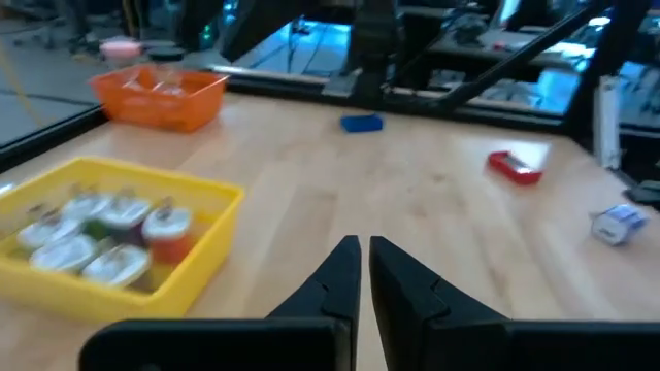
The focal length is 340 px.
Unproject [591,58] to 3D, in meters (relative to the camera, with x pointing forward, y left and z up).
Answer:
(0.516, -0.404, 0.205)

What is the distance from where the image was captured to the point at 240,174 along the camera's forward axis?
383 millimetres

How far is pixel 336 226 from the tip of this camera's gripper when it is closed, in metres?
0.21

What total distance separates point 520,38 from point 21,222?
1.21 meters

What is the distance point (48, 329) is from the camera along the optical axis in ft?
0.68

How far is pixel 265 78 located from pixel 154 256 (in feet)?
1.58

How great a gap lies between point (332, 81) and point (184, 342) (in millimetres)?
658

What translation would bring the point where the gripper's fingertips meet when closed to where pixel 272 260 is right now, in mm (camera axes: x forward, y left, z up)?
(165, 59, -39)

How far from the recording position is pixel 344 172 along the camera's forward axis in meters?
0.41

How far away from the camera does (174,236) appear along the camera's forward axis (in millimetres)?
241

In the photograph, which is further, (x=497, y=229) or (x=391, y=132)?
(x=391, y=132)

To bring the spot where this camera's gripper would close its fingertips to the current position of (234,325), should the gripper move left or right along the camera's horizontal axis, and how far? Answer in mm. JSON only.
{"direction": "left", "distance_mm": 21}

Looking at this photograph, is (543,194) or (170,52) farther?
(170,52)

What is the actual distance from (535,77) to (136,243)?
93.4 centimetres

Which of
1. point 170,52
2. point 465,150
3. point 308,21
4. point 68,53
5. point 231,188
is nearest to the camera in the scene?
point 231,188

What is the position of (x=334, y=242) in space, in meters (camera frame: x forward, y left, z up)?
(0.299, -0.002, -0.048)

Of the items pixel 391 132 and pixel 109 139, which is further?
pixel 391 132

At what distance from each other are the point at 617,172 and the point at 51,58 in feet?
15.73

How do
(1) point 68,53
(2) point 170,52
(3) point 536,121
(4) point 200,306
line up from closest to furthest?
(4) point 200,306
(2) point 170,52
(3) point 536,121
(1) point 68,53

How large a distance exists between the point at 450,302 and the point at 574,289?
0.923 ft

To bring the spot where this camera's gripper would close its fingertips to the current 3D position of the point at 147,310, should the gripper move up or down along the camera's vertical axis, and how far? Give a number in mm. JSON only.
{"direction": "down", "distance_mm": 47}

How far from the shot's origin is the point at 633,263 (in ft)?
1.01

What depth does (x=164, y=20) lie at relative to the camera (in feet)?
13.72

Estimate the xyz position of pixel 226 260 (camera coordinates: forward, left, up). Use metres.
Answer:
(0.270, 0.086, -0.057)

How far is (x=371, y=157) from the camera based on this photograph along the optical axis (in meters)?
0.45

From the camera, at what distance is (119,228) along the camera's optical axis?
9.71 inches

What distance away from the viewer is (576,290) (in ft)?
0.90
